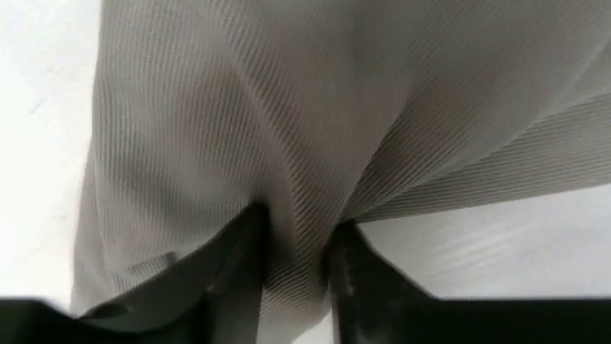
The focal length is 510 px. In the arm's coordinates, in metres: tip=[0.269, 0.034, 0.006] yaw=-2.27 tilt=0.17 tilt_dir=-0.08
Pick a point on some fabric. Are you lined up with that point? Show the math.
Fabric: pixel (350, 31)
Going straight down, the gripper lands at: (294, 218)
Gap right in the picture ≈ 0.014 m
Gap up in the picture ≈ 0.063 m
Picture right, in the arm's axes = (cos(yaw), sin(yaw)) = (cos(-2.27), sin(-2.27)) = (-0.644, -0.765)
Picture up, in the arm's axes = (-sin(yaw), cos(yaw)) = (0.765, -0.644)
Move = gap right · picture right + gap up · picture up = 0.014 · (-0.644, -0.765) + 0.063 · (0.765, -0.644) = (0.039, -0.051) m
Target = tip + move = (0.269, 0.034) + (0.039, -0.051) = (0.308, -0.017) m
Length of the move = √(0.039² + (-0.051)²) = 0.064 m
Lined up (within 0.02 m)? 0.064 ≥ 0.02, so no
